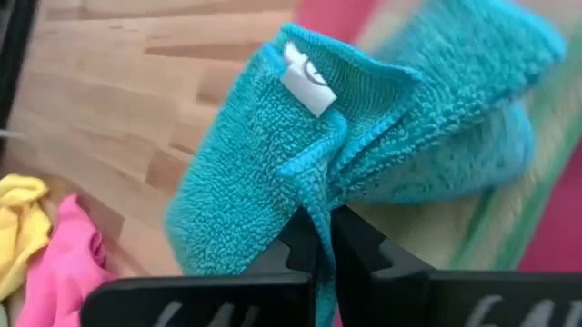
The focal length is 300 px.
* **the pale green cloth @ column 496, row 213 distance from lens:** 14 centimeters.
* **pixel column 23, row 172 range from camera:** 48 centimeters.
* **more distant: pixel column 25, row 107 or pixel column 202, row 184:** Pixel column 25, row 107.
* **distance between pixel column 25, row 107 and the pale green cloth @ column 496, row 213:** 70 centimeters.
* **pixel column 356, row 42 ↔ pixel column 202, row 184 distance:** 14 centimeters.
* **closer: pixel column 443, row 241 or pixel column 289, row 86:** Pixel column 289, row 86.
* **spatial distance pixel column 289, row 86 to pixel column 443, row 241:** 12 centimeters.
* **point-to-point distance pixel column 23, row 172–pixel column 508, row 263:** 65 centimeters.
